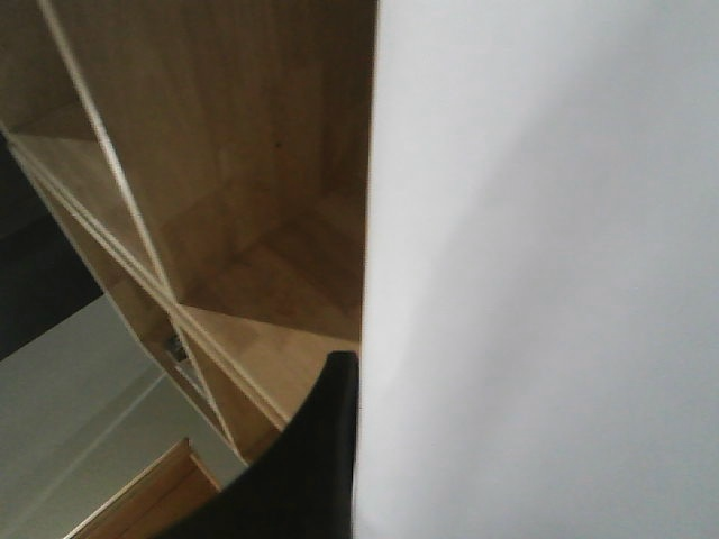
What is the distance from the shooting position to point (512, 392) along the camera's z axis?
77 mm

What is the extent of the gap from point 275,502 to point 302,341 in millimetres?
473

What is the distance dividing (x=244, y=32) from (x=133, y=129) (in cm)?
10.8

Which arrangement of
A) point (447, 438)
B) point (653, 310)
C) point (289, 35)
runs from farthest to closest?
point (289, 35), point (447, 438), point (653, 310)

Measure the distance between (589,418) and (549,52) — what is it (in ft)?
0.15

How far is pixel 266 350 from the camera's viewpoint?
0.53 meters

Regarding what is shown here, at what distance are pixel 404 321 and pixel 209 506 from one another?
3.8 centimetres

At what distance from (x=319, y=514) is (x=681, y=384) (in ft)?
0.15

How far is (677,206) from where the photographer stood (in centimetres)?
5.9

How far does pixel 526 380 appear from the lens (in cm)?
7.5

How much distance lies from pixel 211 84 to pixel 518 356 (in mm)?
387

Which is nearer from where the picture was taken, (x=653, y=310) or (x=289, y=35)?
(x=653, y=310)

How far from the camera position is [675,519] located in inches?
2.73

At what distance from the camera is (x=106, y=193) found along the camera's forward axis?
570 millimetres

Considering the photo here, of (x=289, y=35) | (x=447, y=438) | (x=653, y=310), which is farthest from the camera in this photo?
(x=289, y=35)

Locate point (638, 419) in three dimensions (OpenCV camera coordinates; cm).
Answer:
(3.3, 2.0, 6.7)

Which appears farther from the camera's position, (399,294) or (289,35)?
(289,35)

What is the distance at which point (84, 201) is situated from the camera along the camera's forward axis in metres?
0.56

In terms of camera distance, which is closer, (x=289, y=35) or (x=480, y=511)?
(x=480, y=511)

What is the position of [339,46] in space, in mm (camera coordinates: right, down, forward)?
(-18, -185, 503)

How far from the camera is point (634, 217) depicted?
0.205ft

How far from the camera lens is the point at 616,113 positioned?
6.0 centimetres

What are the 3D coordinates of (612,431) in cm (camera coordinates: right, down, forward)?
(3.1, 2.2, 6.9)
